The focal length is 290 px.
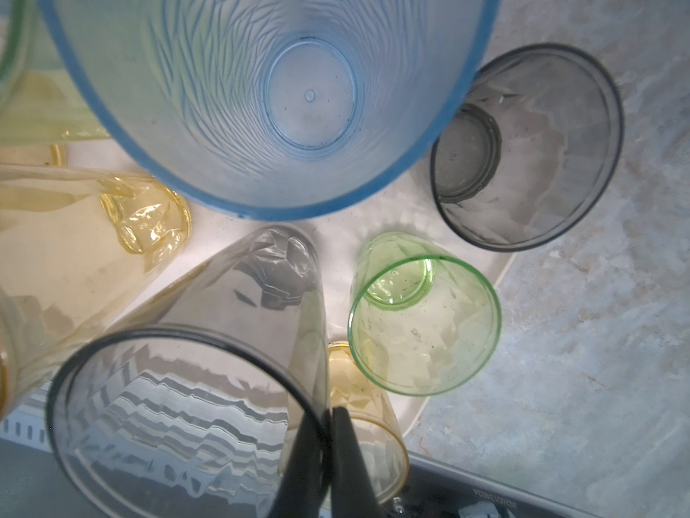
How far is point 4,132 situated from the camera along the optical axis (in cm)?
6.1

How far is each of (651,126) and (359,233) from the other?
197 mm

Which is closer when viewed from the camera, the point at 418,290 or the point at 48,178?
the point at 48,178

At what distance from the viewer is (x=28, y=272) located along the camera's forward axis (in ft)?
0.28

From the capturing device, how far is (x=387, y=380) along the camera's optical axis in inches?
6.31

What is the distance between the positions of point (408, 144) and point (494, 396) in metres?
0.27

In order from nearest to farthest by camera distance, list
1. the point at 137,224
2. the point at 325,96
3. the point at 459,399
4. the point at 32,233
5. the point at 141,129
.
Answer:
1. the point at 141,129
2. the point at 32,233
3. the point at 137,224
4. the point at 325,96
5. the point at 459,399

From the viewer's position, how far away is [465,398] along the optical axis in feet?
0.86

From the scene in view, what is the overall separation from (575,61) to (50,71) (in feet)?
0.53

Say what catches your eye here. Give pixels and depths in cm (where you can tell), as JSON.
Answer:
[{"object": "tray", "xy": [380, 216], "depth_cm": 20.7}, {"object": "grey tumbler", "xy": [246, 292]}]

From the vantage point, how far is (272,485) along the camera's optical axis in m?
0.06

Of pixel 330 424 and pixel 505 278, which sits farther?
pixel 505 278

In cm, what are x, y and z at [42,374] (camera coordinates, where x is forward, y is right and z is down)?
(9.0, -10.1, 3.6)

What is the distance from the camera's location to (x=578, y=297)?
0.769ft

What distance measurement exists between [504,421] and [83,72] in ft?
1.11

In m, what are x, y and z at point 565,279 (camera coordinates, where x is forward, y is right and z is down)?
(0.229, 0.166, 0.014)

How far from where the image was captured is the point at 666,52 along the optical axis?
0.19 m

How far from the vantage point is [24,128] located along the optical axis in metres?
0.06
